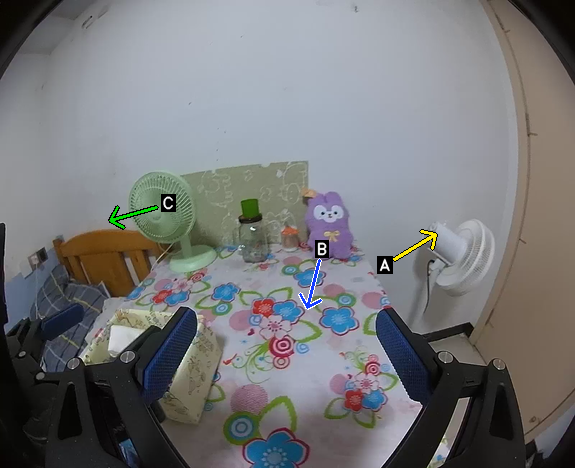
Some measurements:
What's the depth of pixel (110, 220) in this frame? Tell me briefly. About 773 mm from the camera.
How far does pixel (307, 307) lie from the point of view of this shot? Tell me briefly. That's 468 mm.
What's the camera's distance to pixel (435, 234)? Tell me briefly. It's 592 mm away.
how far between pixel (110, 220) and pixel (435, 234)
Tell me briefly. I get 1291 mm.
